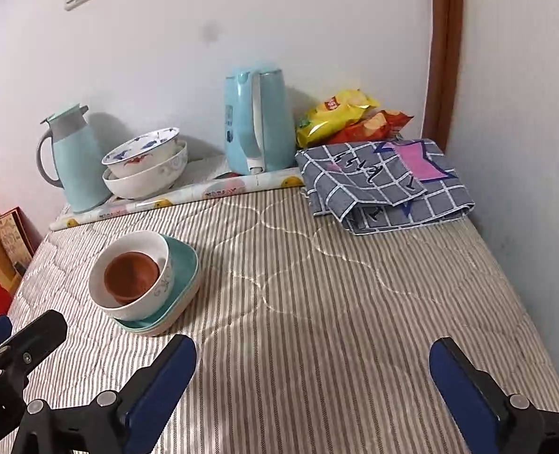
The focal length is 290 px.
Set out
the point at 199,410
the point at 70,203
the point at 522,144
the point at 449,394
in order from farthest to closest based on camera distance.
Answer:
the point at 70,203 → the point at 522,144 → the point at 199,410 → the point at 449,394

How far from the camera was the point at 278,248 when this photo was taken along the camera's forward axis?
41.7 centimetres

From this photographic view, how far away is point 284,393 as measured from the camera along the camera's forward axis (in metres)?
0.257

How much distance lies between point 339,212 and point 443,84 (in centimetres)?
47.4

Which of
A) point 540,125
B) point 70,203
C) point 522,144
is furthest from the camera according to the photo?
point 70,203

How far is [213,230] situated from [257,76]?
0.264 meters

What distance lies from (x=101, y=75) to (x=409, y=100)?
745mm

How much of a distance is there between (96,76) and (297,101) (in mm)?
492

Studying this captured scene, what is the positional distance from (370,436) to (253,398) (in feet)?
0.407

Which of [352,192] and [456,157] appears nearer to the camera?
[352,192]

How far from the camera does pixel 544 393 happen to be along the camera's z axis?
0.186m

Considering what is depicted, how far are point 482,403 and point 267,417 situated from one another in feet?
0.785

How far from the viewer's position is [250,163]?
530 mm

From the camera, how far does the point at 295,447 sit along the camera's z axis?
21.5 cm

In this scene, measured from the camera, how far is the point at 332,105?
56.5 centimetres

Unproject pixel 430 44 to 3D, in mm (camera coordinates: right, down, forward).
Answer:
(340, -451, 526)

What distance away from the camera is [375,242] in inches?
15.77

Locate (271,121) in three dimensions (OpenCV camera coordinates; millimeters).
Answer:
(-17, -192, 504)

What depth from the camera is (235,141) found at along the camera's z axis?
1.712 feet

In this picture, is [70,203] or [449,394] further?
[70,203]

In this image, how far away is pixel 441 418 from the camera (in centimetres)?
20.8

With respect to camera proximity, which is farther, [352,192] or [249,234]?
[249,234]

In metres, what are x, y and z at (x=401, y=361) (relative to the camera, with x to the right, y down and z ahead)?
(0.128, 0.141, 0.264)
